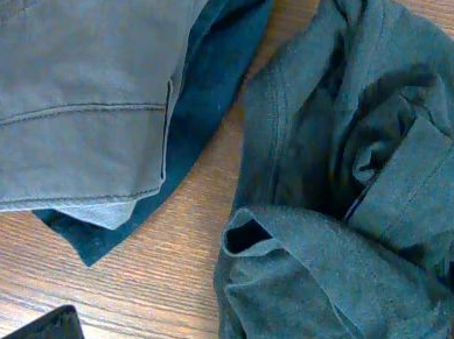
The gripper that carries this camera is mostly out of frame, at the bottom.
How far ahead along the tool axis is the grey garment seen at (40,61) from the TCP? Use inches. Return JSON. Answer: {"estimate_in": 3.2}
Forward gap along the approach axis between gripper tips and the dark garment seen at (232,21)? Use inches. Return JSON. Answer: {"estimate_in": 6.3}
Shift the hand to face the grey garment seen at (40,61): how much over and up or down? Use inches. Return JSON. Use signs: + is right and down. Answer: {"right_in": -3.5, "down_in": -2.1}
If you want to line up with the dark garment seen at (232,21), is it a left or a right move? Return JSON. Answer: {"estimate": "left"}
